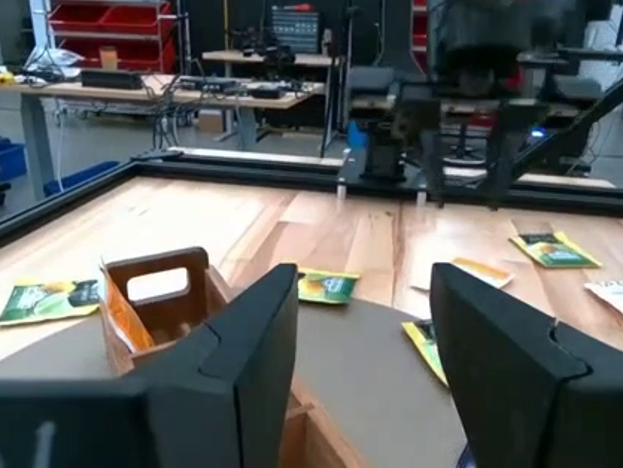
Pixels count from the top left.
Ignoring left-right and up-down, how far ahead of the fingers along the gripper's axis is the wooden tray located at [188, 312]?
Only counting the approach direction, the wooden tray located at [188, 312] is forward of the fingertip plane by 19.8 centimeters.
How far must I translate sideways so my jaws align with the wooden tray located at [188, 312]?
Seen from the wrist camera, the wooden tray located at [188, 312] is offset from the fingertips by 10.6 centimeters left.
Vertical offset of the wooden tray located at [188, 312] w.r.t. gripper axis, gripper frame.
In the tool frame, the up-or-down offset from the tool line to the wooden tray located at [188, 312] is 13.3 centimeters down.
